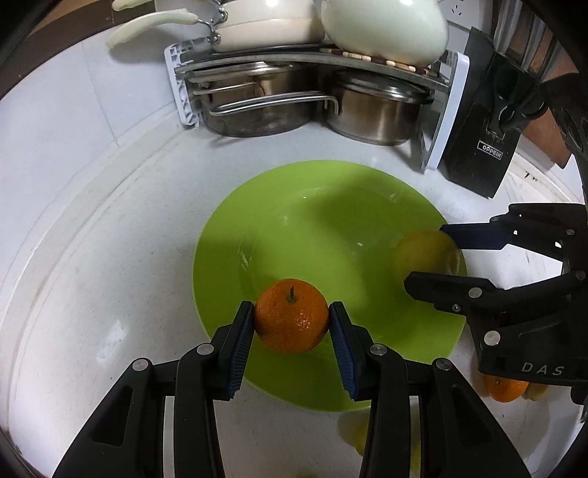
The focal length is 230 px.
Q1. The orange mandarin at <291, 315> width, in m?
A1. 0.038 m

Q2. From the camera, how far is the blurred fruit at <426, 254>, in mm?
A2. 118 mm

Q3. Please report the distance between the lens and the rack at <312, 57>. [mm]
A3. 180 mm

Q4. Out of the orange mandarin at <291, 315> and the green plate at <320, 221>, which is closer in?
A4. The orange mandarin

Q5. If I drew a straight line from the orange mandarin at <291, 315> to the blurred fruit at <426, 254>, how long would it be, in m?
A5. 0.087 m

